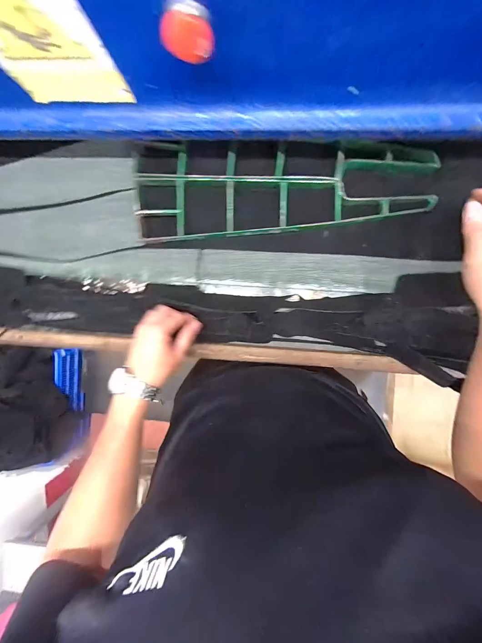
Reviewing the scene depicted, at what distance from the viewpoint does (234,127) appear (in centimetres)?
37.3

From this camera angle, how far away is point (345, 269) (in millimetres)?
485

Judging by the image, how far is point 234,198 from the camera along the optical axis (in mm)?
461

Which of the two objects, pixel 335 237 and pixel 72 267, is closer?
pixel 335 237

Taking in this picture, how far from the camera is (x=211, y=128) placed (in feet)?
1.238

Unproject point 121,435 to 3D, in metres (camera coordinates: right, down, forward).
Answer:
(-0.160, 0.153, 0.372)

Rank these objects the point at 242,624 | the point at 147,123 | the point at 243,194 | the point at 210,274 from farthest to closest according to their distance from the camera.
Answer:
1. the point at 210,274
2. the point at 243,194
3. the point at 147,123
4. the point at 242,624

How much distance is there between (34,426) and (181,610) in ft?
5.150

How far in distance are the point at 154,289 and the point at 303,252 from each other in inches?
11.40

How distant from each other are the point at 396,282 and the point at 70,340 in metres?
0.605

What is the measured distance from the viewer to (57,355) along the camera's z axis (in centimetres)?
137.0

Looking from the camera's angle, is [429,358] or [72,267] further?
[72,267]

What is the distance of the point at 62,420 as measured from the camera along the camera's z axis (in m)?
1.406

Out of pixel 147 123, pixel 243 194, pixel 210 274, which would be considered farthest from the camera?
pixel 210 274

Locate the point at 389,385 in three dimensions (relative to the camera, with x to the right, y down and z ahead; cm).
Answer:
(73.7, 31.6, 137.4)

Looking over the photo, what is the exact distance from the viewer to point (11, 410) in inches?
50.68

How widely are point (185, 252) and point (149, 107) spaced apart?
21.0 centimetres

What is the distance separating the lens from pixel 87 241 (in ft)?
1.701

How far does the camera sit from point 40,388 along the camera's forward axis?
134.2 centimetres

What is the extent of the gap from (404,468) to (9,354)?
5.622 feet

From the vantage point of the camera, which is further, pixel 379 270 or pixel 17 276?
pixel 17 276

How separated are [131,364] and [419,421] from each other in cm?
160.7

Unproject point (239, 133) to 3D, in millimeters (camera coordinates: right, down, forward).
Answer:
(-2, -257, 378)
